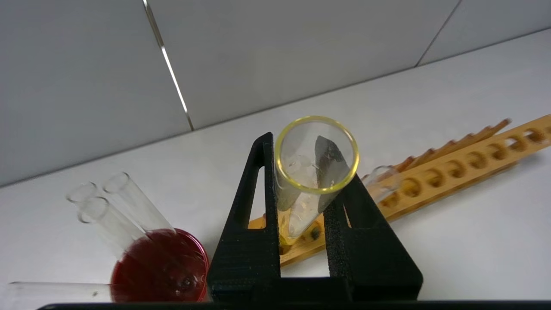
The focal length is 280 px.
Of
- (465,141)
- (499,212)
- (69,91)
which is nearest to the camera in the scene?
(69,91)

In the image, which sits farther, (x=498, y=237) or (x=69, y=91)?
(x=498, y=237)

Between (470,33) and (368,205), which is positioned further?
(470,33)

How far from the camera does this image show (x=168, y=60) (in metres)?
0.291

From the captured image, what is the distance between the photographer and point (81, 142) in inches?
13.66

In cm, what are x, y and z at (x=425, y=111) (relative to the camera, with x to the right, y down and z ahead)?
(24.7, -6.7, 44.6)

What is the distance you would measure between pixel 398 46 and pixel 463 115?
0.158m

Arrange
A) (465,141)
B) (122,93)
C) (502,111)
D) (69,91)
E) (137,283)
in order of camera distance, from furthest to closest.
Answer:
(502,111)
(465,141)
(122,93)
(69,91)
(137,283)

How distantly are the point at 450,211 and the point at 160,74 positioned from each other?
1.316 feet

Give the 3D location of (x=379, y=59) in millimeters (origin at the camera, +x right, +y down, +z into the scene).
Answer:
(166, -146, 433)

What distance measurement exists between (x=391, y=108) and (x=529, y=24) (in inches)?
13.74

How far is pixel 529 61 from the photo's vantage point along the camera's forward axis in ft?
1.684

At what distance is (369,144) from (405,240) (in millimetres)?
140

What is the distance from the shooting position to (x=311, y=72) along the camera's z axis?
1.300 ft

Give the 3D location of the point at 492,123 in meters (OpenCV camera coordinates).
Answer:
(0.352, -0.047, 0.440)

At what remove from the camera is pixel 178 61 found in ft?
0.971

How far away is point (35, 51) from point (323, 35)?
0.954 ft

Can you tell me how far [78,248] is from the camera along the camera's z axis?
0.328m

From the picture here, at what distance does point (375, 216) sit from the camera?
0.084m

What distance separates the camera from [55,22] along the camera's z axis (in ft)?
0.720

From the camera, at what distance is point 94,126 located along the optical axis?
0.333m

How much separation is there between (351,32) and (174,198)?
1.028ft

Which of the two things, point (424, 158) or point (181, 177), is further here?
point (181, 177)
